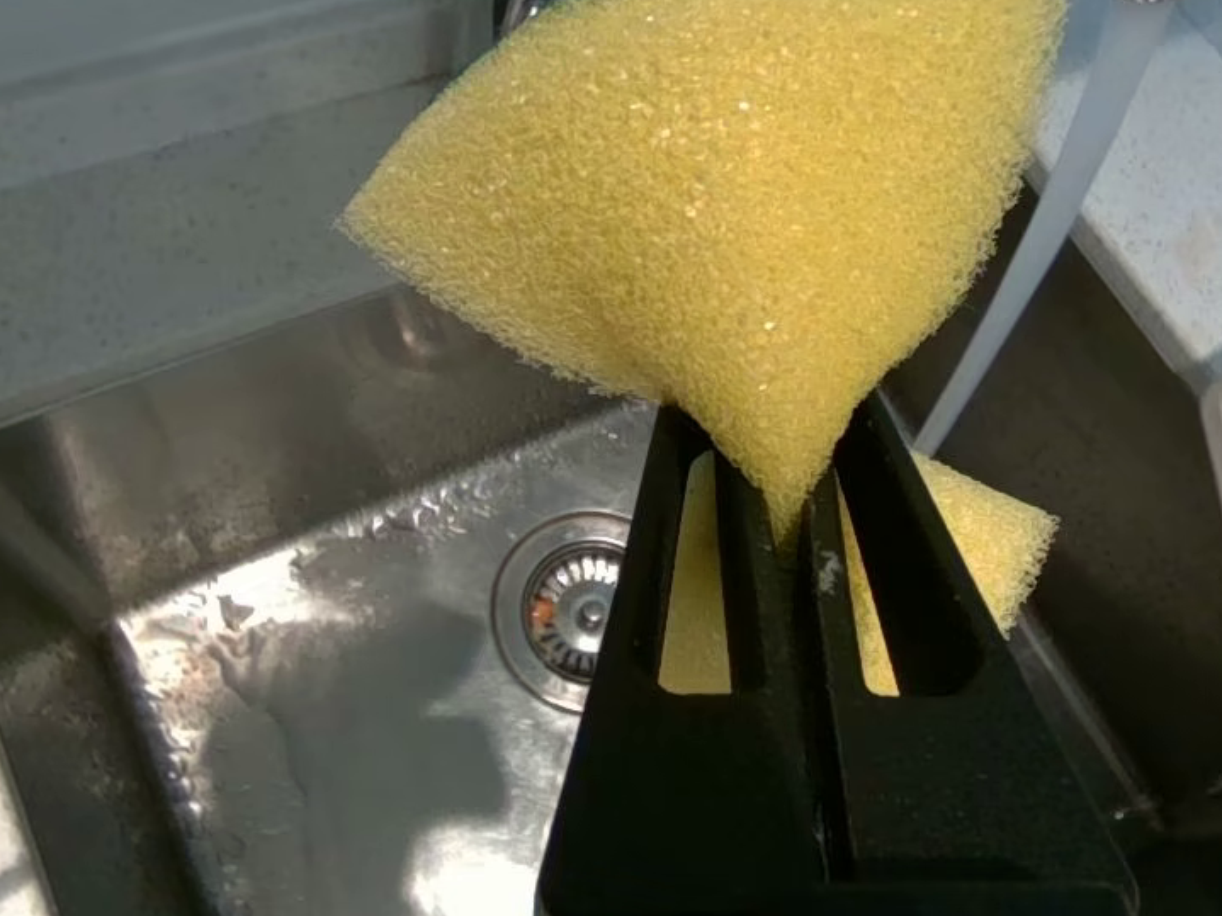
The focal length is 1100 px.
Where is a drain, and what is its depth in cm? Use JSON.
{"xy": [558, 578], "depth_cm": 57.1}
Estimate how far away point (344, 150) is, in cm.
45.2
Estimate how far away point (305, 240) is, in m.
0.43
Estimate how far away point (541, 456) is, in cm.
59.1
